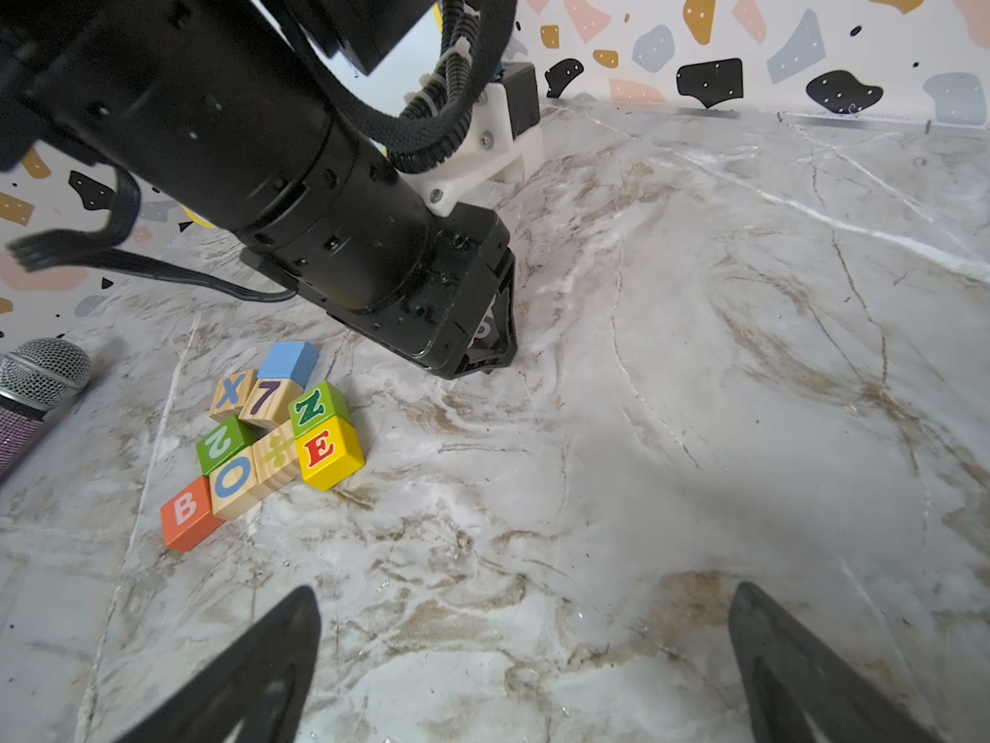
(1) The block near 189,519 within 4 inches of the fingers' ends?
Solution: no
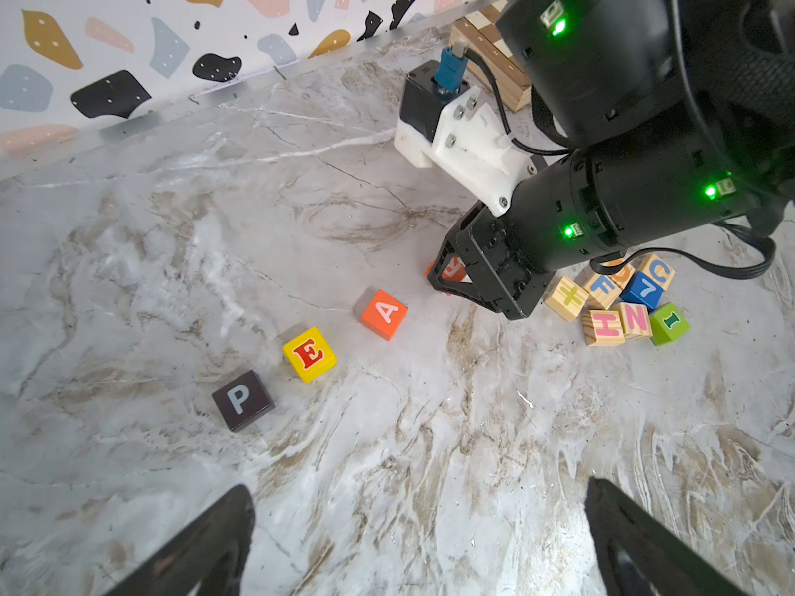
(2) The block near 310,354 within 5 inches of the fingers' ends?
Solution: no
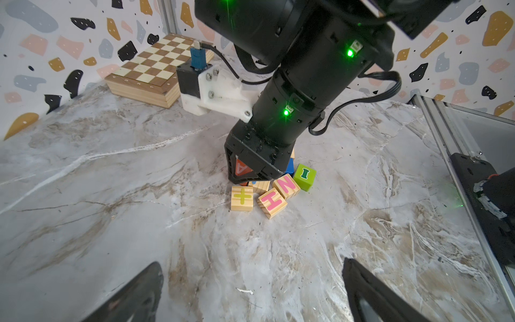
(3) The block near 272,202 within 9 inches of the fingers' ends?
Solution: yes
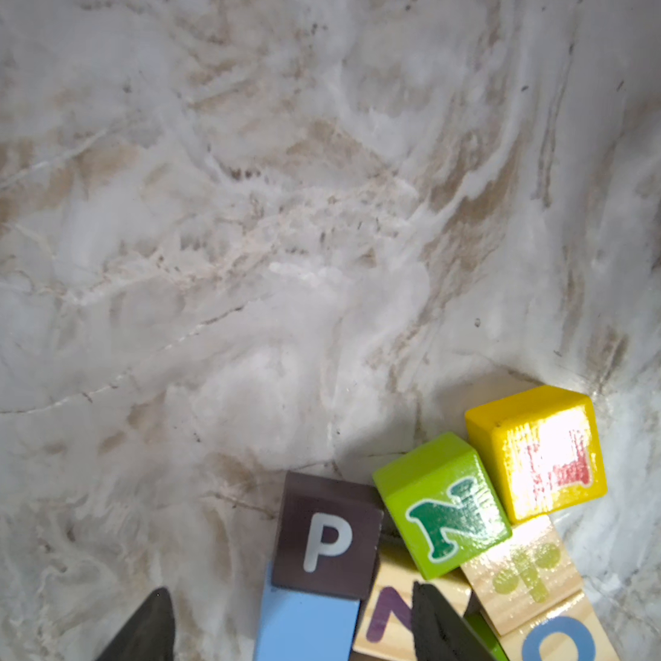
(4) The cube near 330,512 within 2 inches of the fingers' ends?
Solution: yes
